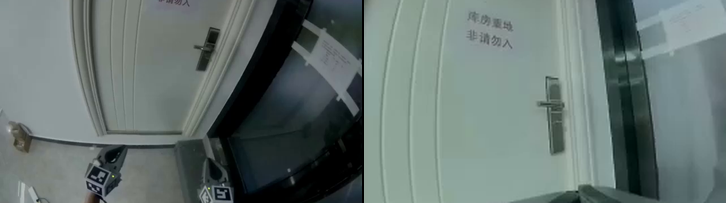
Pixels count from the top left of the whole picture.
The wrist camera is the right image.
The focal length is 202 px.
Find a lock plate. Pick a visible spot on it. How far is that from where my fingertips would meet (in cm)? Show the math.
Where the fingertips would meet: at (588, 185), depth ≈ 11.0 cm
Lock plate: at (554, 116), depth ≈ 87.5 cm
Forward = object depth − fingertip depth = 87.5 − 11.0 = 76.5 cm
Right of the fingertips ≈ -9.7 cm
Down from the fingertips ≈ 5.2 cm
Straight-line distance = √(forward² + right² + down²) = √(76.5² + (-9.7)² + 5.2²) = 77.3 cm
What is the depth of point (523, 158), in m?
0.737
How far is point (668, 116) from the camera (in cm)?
101.5
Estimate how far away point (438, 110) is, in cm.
55.9
